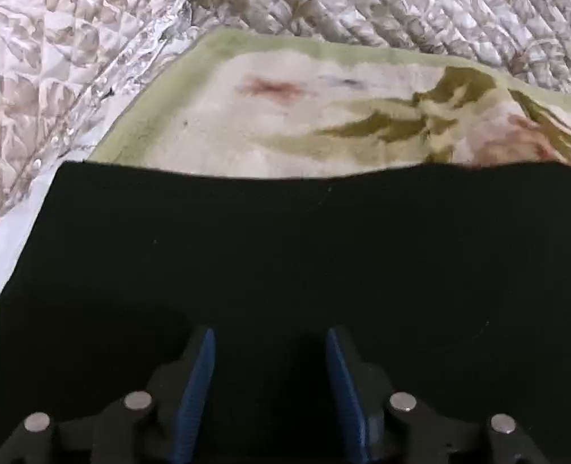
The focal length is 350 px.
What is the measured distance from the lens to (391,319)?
128 mm

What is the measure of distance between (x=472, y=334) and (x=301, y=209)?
9.5cm

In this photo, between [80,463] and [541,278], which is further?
[541,278]

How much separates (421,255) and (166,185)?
0.412 ft

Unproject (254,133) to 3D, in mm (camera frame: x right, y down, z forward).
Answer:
(-21, -66, 228)

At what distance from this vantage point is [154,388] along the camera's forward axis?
7.8cm

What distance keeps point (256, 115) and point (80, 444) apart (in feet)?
0.758

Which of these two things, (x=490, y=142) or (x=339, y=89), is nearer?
(x=490, y=142)

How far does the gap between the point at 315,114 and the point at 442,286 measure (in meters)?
0.171

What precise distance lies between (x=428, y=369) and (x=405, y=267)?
4.4 cm

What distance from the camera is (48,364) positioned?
0.106 meters

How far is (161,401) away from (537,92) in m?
0.536

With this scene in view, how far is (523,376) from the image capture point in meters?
0.109

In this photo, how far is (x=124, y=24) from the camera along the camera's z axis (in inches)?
11.38

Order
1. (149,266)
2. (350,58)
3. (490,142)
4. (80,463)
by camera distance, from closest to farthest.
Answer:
(80,463) < (149,266) < (490,142) < (350,58)

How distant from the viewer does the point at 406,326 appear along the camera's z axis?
0.414 feet

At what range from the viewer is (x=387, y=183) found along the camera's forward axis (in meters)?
0.169

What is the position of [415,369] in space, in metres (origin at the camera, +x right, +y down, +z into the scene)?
(0.049, 0.051, 0.116)

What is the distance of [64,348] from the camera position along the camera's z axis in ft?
0.365

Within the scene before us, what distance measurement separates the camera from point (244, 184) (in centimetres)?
17.4

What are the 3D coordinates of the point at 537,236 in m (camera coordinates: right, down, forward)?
(0.126, 0.001, 0.141)

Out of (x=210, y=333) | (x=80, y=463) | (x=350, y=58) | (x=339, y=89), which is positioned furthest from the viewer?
(x=350, y=58)

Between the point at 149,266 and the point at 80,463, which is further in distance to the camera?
the point at 149,266
